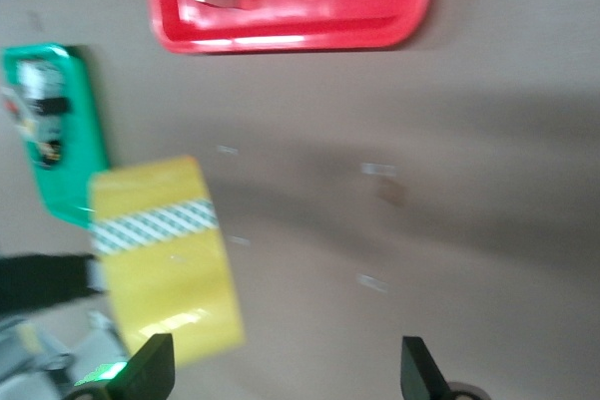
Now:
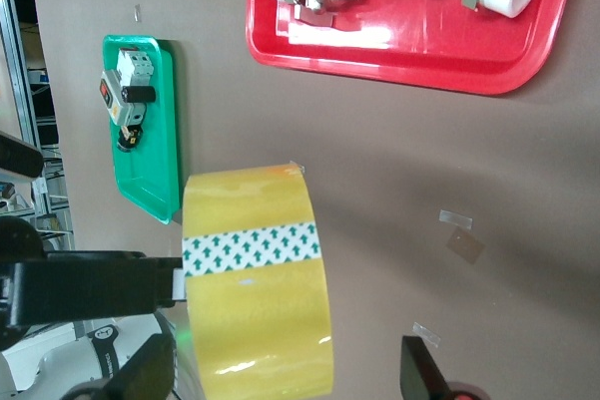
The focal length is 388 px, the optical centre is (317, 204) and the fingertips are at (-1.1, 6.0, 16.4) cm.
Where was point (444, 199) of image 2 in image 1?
[365, 152]
